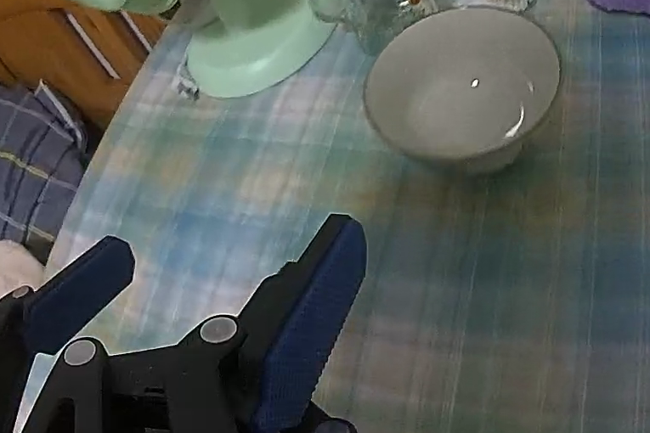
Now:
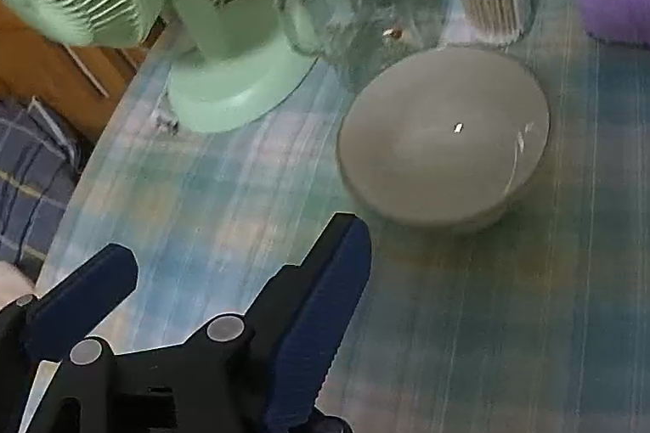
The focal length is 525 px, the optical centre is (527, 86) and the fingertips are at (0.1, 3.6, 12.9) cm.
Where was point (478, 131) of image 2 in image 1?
[493, 84]
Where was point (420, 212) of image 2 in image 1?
[441, 151]
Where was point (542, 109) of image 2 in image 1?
[553, 59]
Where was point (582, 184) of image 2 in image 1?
[588, 134]
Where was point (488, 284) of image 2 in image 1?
[502, 223]
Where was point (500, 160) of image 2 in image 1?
[513, 110]
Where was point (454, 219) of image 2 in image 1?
[473, 156]
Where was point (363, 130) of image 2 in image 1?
[387, 79]
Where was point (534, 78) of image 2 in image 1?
[545, 36]
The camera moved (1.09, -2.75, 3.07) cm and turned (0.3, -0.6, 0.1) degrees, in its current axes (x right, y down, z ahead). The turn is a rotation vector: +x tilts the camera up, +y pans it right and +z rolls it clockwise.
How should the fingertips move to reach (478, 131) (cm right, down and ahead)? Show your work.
Same point in image 1: (493, 84)
Lens distortion: small
Without the rotation = (493, 84) rotated by (-0.3, 0.6, -0.1) degrees = (499, 87)
Parallax in y = 87 - 131 = -44 px
Pixels from centre = 87 - 86 = 1 px
Depth = (focal length * move down - pixels from centre * move ahead) / parallax = (525 * (-2.75) - 1 * 3.07) / (-44) = (-1443.75 - 3.07) / (-44) = -1446.82 / (-44) = 32.9 cm
Right of the camera = (x - centre x) * depth / focal length = (478 - 527) * 32.9 / 525 = -3.1 cm
Down from the camera = (y - centre y) * depth / focal length = (131 - 86) * 32.9 / 525 = 2.8 cm
From the fingertips = (right, down, depth) - fingertips = (-3.1, 2.8, 32.9) - (0.1, 3.6, 12.9) = (-3.2, -0.8, 20.0) cm
Is that point where the fingertips would close? no
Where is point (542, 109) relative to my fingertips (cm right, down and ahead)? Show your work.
Same point in image 1: (553, 59)
Lens distortion: small
Without the rotation = (553, 59) rotated by (-0.3, 0.6, -0.1) degrees = (558, 62)
Parallax in y = 62 - 109 = -47 px
Pixels from centre = 62 - 86 = -24 px
Depth = (focal length * move down - pixels from centre * move ahead) / parallax = (525 * (-2.75) - (-24) * 3.07) / (-47) = (-1443.75 - (-73.68)) / (-47) = -1370.07 / (-47) = 29.2 cm
Right of the camera = (x - centre x) * depth / focal length = (542 - 527) * 29.2 / 525 = 0.8 cm
Down from the camera = (y - centre y) * depth / focal length = (109 - 86) * 29.2 / 525 = 1.3 cm
From the fingertips = (right, down, depth) - fingertips = (0.8, 1.3, 29.2) - (0.1, 3.6, 12.9) = (0.7, -2.3, 16.3) cm
Is that point where the fingertips would close? no
